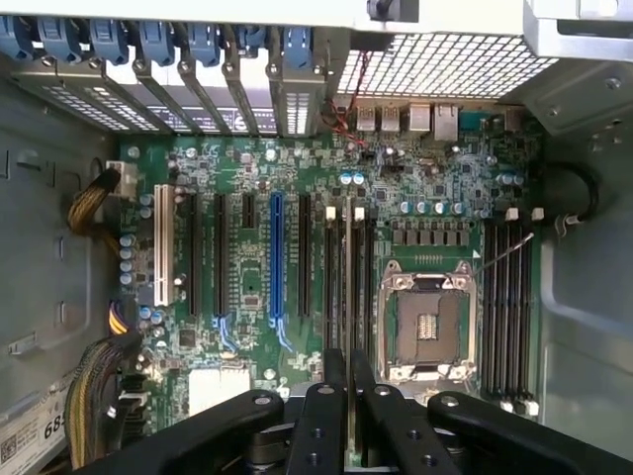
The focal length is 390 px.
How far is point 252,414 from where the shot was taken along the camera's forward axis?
9.3cm

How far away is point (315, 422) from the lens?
0.090 meters

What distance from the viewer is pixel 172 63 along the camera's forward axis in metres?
0.175

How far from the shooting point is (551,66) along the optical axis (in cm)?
20.2

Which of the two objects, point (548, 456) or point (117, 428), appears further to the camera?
point (117, 428)

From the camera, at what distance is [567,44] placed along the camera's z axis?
0.163 metres

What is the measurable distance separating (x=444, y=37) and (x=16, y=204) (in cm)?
22.0

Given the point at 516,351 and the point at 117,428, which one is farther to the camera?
the point at 516,351

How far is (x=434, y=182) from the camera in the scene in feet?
0.977

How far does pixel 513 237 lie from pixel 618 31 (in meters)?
0.159

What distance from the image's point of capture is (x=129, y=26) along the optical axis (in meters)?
0.164

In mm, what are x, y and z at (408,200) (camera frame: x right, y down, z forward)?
(71, -32, 297)

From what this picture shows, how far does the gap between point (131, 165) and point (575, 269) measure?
32.3 cm

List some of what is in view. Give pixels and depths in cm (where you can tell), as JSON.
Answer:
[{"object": "empty CPU socket", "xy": [426, 321], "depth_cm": 29.8}, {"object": "ram", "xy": [347, 287]}]

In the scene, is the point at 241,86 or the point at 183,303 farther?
the point at 183,303

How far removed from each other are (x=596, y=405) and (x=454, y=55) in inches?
9.23

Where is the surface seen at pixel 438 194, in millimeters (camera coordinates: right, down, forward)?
(94, -36, 298)

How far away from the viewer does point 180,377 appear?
0.291 metres
